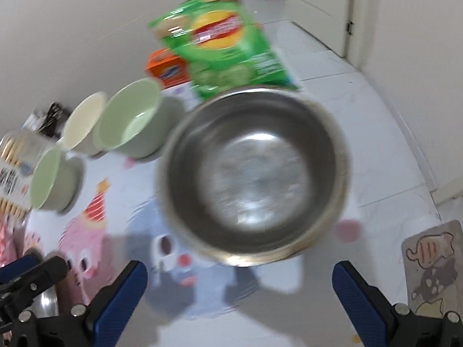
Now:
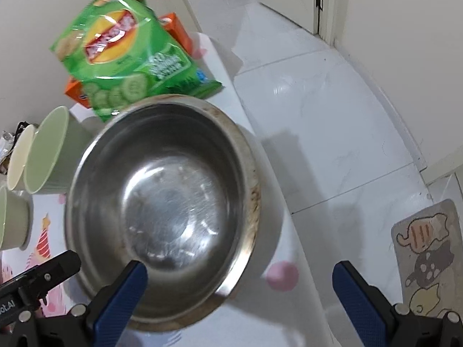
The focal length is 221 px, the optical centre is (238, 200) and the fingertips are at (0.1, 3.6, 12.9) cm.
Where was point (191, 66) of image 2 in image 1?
[283, 69]
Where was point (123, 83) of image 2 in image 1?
[230, 69]
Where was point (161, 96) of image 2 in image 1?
[268, 86]
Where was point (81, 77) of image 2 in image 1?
[186, 56]
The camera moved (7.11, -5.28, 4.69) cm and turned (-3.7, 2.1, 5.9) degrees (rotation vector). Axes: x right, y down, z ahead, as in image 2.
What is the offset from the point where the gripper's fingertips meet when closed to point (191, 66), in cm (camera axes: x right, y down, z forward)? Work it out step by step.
Same point in image 1: (283, 69)
Lens distortion: too large to triangulate
Depth by eye ≈ 17.3 cm
Right of the camera ≈ -4.4 cm
Down from the camera ≈ -12.4 cm
From the fingertips = (right, down, depth) - fingertips = (-4.4, -12.4, 17.3) - (0.1, 3.6, 12.9) = (-4.5, -16.0, 4.4) cm
Would closing now pinch that exact spot? no
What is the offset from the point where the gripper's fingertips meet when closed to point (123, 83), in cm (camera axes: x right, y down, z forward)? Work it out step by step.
Same point in image 1: (230, 69)
Lens distortion: too large to triangulate
Depth by eye ≈ 15.8 cm
Right of the camera ≈ -10.4 cm
Down from the camera ≈ -10.5 cm
From the fingertips = (right, down, depth) - fingertips = (-10.4, -10.5, 15.8) - (0.1, 3.6, 12.9) = (-10.5, -14.1, 2.9) cm
Would closing now pinch that exact spot? no
